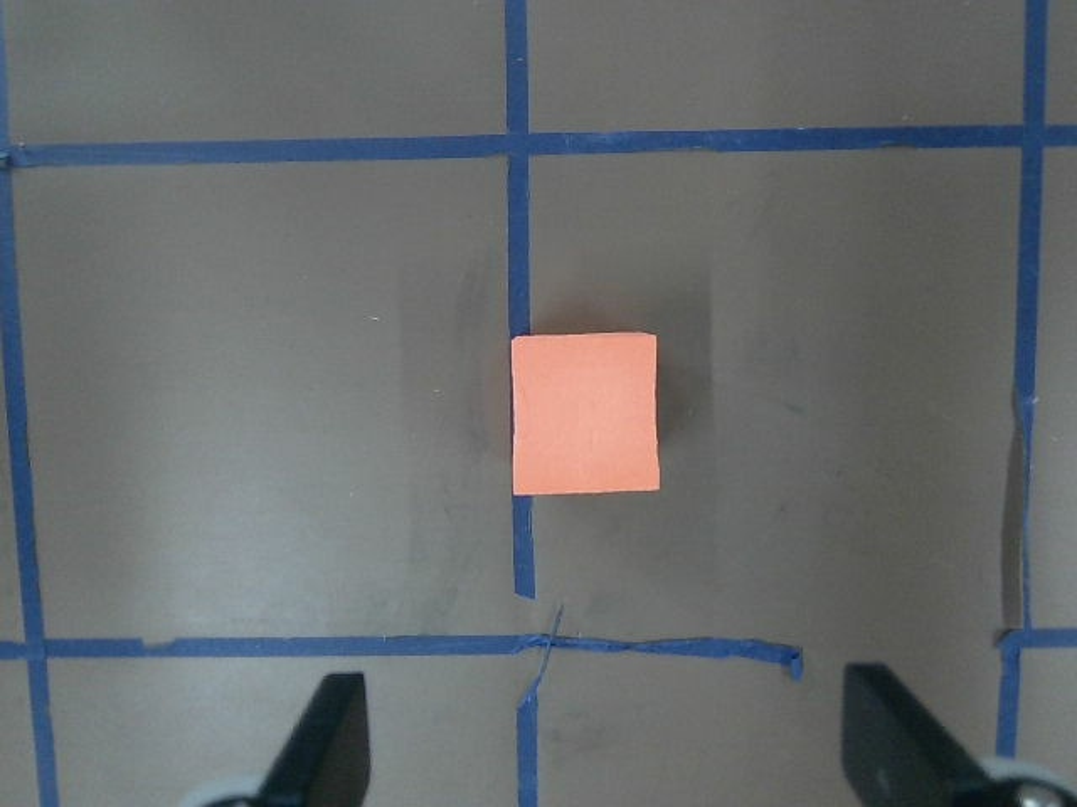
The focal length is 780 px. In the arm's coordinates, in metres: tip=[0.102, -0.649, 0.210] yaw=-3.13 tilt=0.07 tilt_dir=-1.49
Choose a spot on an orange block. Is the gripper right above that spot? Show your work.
Orange block: at (584, 411)
Going straight down, the gripper lands at: (573, 508)
Offset right in the image ≈ 0.005 m
Offset up in the image ≈ 0.050 m
Image right, in the arm's axes = (cos(yaw), sin(yaw)) = (cos(-3.13), sin(-3.13)) = (-1.000, -0.012)
Image up, in the arm's axes = (-sin(yaw), cos(yaw)) = (0.012, -1.000)
Move = offset right · image right + offset up · image up = 0.005 · (-1.000, -0.012) + 0.050 · (0.012, -1.000) = (-0.004, -0.050) m
New position = tip + move = (0.102, -0.649) + (-0.004, -0.050) = (0.098, -0.699) m
Length of the move = √((-0.004)² + (-0.050)²) = 0.050 m
Lined up (within 0.02 m)? 0.050 ≥ 0.02, so no
